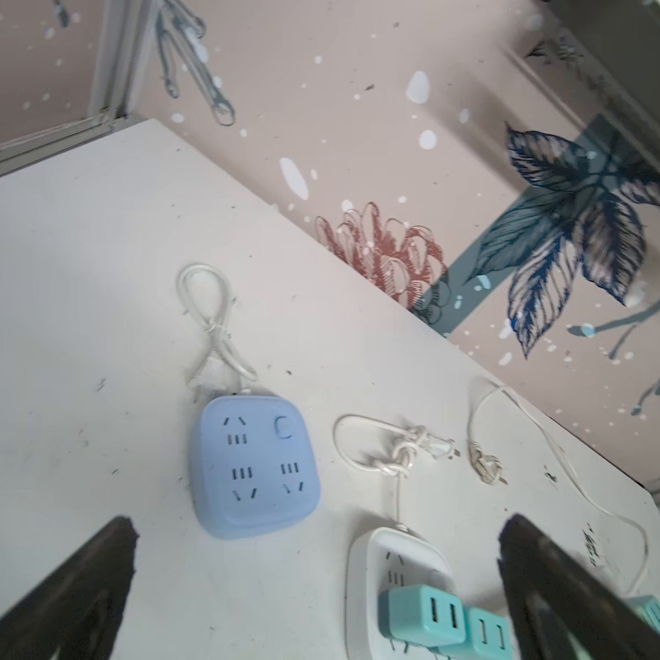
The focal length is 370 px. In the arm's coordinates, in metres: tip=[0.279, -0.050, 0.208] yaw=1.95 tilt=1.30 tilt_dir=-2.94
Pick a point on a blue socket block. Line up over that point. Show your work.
Blue socket block: pixel (425, 612)
Where the gripper would land: (121, 640)
Gap right in the image: about 0.167 m
Gap up in the image: about 0.013 m
Image right, in the arm's axes = (cos(yaw), sin(yaw)) = (cos(1.95), sin(1.95)) = (-0.370, 0.929)
Image up, in the arm's axes = (-sin(yaw), cos(yaw)) = (-0.929, -0.370)
Move = gap right * image right + gap up * image up = 0.167 * (-0.370, 0.929) + 0.013 * (-0.929, -0.370) = (-0.074, 0.150) m
Target = tip + move = (0.279, -0.050) + (-0.074, 0.150) = (0.205, 0.100) m
Length of the move = sqrt((-0.074)^2 + 0.150^2) = 0.167 m
Already lined up (within 0.02 m)? 0.167 >= 0.02, so no
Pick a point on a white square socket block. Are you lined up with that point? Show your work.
White square socket block: pixel (392, 560)
Where the gripper would land: (121, 640)
Gap right in the image: about 0.185 m
Gap up in the image: about 0.053 m
Image right, in the arm's axes = (cos(yaw), sin(yaw)) = (cos(1.95), sin(1.95)) = (-0.370, 0.929)
Image up, in the arm's axes = (-sin(yaw), cos(yaw)) = (-0.929, -0.370)
Move = gap right * image right + gap up * image up = 0.185 * (-0.370, 0.929) + 0.053 * (-0.929, -0.370) = (-0.118, 0.152) m
Target = tip + move = (0.279, -0.050) + (-0.118, 0.152) = (0.161, 0.102) m
Length of the move = sqrt((-0.118)^2 + 0.152^2) = 0.192 m
Lined up (within 0.02 m)? 0.192 >= 0.02, so no
